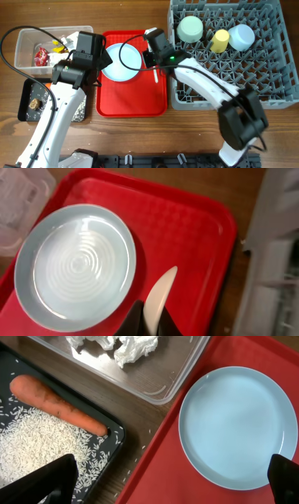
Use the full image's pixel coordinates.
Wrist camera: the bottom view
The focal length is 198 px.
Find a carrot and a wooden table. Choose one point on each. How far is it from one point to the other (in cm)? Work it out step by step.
Carrot: pixel (55, 403), depth ≈ 28.1 cm
Wooden table: pixel (140, 452), depth ≈ 30.3 cm
Offset in the image plane ≈ 14.1 cm
Depth offset = 30.3 - 28.1 = 2.2 cm
Straight-line distance = √(offset in the image plane² + depth offset²) = √(14.1² + 2.2²) = 14.3 cm
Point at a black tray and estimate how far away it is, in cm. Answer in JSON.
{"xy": [116, 434], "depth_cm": 30.3}
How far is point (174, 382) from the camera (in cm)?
32.8
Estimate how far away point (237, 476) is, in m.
0.299
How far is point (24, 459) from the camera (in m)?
0.286
